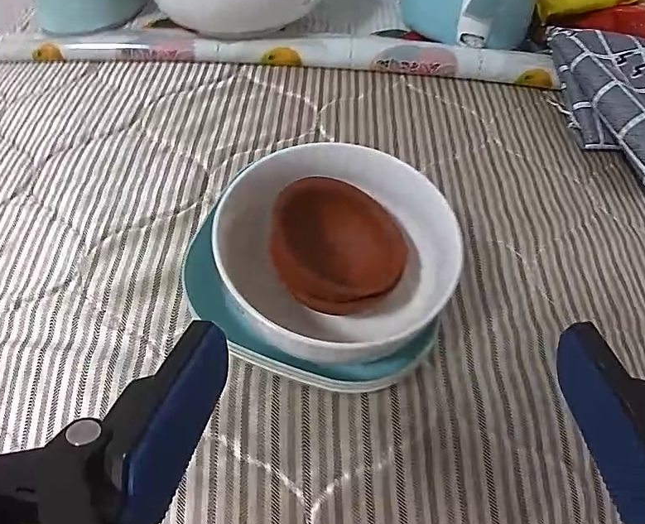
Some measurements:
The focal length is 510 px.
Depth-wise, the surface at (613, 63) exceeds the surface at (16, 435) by 163 millimetres.
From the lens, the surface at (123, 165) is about 369 millimetres away.
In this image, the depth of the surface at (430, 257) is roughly 263 millimetres.
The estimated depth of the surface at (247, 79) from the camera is 437 millimetres.
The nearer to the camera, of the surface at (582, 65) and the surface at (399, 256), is the surface at (399, 256).
